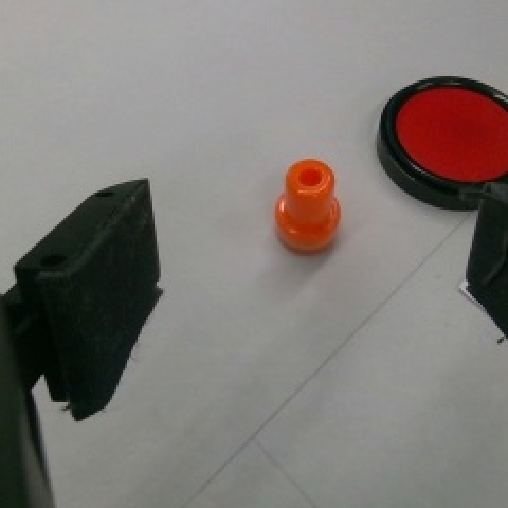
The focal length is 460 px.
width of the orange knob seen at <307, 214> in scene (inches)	0.9
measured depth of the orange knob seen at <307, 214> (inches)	6.7
